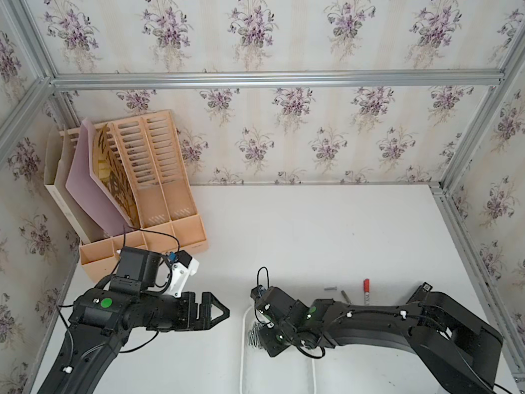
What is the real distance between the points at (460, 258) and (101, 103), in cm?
112.6
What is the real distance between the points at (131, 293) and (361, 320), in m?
0.361
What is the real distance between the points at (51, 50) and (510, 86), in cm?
119.8
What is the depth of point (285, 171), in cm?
124.3
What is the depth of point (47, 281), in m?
0.973
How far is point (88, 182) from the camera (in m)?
0.836
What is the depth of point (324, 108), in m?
1.076
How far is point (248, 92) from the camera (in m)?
1.029
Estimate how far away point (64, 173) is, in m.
0.842
